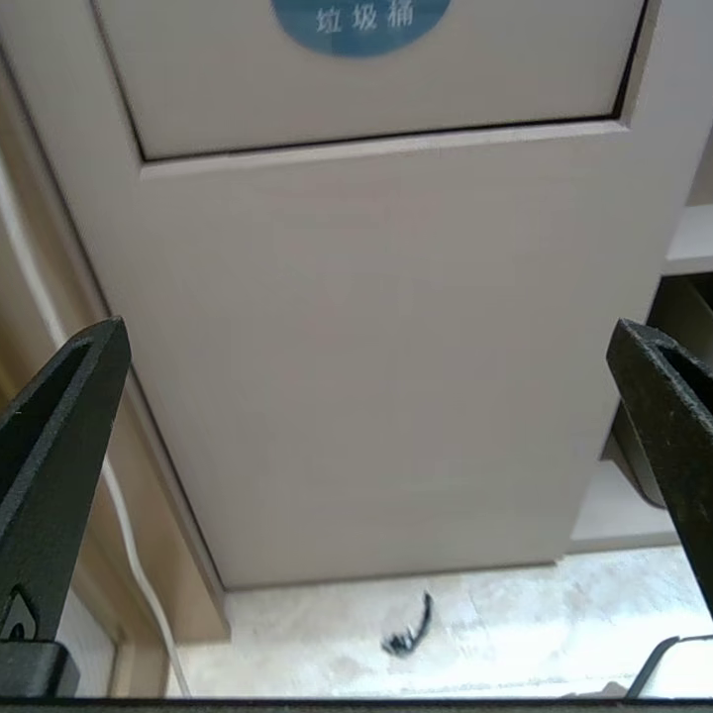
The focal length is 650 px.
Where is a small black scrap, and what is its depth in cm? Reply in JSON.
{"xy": [401, 642], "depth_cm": 69.1}
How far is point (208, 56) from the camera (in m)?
0.34
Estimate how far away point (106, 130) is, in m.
0.35
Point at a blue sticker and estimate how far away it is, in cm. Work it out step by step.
Position in the image: (344, 28)
Endpoints: (283, 28), (432, 28)
Size in the image = 432 - 283 = 149 px
Actual size ≈ 7.7 cm
Distance from the camera = focal length · actual size / size in the image = 650 · 7.7 / 149 = 33.6 cm
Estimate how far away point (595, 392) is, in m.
0.53
